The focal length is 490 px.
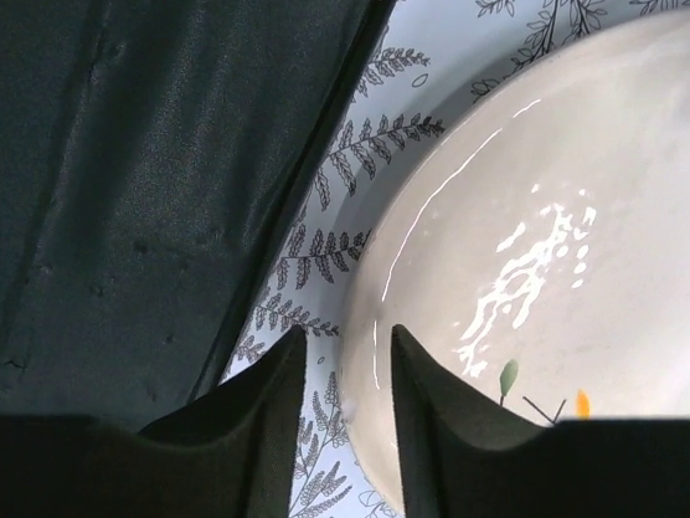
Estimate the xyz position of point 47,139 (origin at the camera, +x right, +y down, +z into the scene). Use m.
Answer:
(-0.084, -0.034, 0.139)

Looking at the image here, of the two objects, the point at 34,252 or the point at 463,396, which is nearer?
the point at 463,396

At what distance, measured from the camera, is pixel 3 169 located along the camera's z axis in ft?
0.463

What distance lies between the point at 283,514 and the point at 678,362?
15.6cm

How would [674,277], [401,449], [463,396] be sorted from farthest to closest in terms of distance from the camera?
1. [674,277]
2. [401,449]
3. [463,396]

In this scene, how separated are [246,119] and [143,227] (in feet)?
0.151

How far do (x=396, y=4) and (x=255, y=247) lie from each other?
81mm

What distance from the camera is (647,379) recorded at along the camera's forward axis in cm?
17.9

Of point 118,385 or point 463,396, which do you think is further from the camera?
point 118,385

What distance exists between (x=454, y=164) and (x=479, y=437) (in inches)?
3.74

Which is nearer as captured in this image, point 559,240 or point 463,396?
point 463,396

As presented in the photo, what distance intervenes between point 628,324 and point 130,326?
0.172 metres

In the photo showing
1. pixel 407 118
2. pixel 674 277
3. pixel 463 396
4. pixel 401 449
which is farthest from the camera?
pixel 674 277

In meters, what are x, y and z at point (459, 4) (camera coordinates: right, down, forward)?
(0.032, -0.070, 0.135)

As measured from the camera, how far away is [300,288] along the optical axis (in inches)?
6.35

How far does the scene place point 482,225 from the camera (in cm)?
15.1

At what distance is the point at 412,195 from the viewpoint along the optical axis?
144mm

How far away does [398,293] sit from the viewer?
15.5 centimetres

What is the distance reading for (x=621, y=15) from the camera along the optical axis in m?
0.139

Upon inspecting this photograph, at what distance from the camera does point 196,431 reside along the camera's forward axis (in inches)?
2.71

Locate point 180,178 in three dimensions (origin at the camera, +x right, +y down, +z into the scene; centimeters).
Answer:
(-4.9, -2.4, 14.6)

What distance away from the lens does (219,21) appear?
133 millimetres

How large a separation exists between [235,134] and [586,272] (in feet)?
0.398
